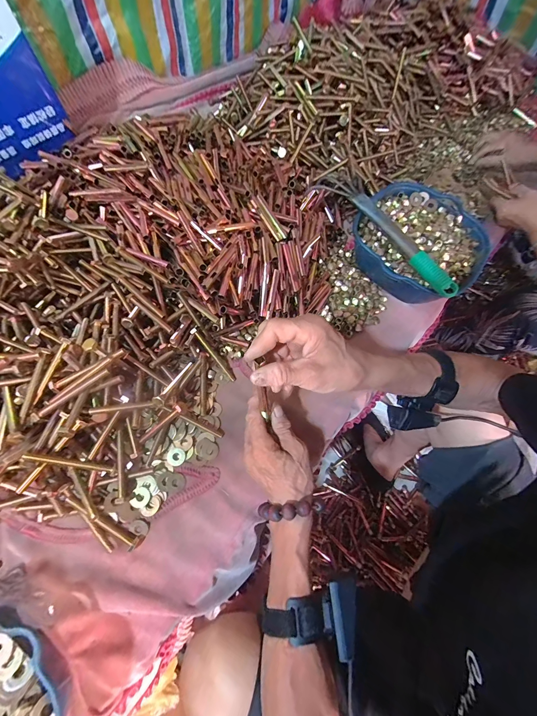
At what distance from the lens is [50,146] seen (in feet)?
1.988

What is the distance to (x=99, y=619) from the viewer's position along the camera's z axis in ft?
1.121

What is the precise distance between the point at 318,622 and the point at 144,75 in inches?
44.29

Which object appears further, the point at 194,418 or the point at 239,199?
the point at 239,199

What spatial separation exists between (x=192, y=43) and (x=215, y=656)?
1.309 m

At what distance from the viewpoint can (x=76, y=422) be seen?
369 mm

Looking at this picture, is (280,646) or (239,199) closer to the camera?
(280,646)

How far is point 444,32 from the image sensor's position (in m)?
0.762

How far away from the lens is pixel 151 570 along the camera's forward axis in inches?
14.35

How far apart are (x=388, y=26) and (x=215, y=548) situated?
1.181 metres

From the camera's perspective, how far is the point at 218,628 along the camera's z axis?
0.337 meters

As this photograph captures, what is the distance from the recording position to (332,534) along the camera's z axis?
75.3 centimetres

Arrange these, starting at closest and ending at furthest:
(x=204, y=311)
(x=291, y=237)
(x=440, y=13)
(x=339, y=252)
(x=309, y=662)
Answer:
(x=309, y=662) < (x=204, y=311) < (x=291, y=237) < (x=339, y=252) < (x=440, y=13)

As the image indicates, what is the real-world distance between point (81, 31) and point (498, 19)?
4.478ft

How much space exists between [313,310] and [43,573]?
0.509m

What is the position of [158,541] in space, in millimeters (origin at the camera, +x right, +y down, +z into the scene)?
(-143, 239, 376)

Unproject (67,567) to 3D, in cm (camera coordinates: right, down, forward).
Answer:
(-24.6, 25.6, 35.4)

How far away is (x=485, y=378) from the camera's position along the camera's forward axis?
364 millimetres

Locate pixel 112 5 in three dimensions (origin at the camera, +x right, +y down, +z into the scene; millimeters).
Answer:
(-353, -801, 657)

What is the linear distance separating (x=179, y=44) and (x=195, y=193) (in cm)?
62.6

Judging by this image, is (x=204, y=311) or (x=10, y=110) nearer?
(x=204, y=311)

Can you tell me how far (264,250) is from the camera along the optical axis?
485 millimetres

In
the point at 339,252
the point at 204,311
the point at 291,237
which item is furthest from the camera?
the point at 339,252
